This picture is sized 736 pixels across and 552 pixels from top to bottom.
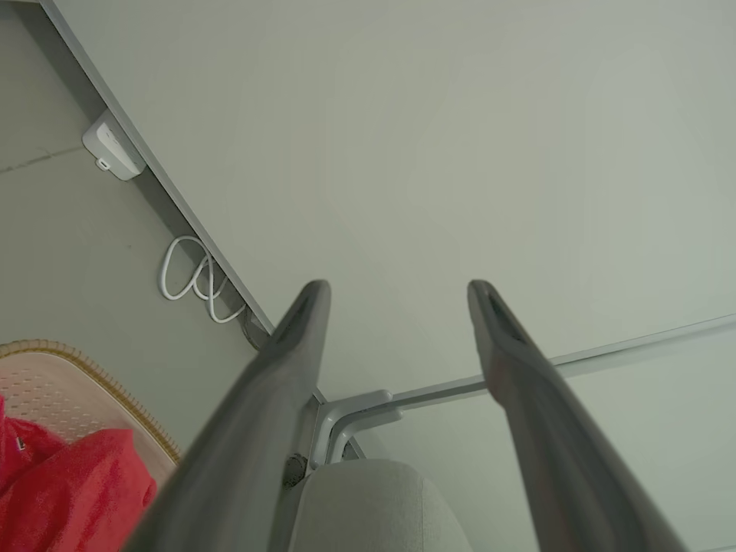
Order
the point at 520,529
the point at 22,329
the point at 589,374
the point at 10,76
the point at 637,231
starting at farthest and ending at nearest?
the point at 520,529, the point at 589,374, the point at 637,231, the point at 10,76, the point at 22,329

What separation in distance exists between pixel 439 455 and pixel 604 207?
803mm

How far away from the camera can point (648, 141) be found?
21.19 inches

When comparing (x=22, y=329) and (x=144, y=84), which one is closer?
(x=22, y=329)

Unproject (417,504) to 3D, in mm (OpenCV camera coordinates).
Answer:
(83, 386, 631)

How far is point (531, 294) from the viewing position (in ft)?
2.373

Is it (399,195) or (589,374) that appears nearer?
(399,195)

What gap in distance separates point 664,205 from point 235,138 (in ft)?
2.415

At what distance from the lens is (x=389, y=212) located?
661mm

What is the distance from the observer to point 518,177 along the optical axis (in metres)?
0.598

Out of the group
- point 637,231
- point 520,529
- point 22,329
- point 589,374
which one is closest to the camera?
point 22,329

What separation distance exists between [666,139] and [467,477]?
1018 mm

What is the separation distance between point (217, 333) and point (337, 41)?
0.585m

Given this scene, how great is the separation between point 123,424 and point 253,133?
17.18 inches

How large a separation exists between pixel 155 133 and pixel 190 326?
34.2 centimetres

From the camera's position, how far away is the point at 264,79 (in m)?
0.566

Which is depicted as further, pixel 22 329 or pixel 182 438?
pixel 182 438

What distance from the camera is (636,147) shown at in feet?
1.790

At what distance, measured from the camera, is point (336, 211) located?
0.672m

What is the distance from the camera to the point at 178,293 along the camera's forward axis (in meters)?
0.729

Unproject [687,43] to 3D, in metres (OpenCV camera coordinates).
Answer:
(0.453, -0.333, 0.459)

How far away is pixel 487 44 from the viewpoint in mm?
501

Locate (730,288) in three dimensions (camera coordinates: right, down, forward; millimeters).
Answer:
(726, 27, 659)
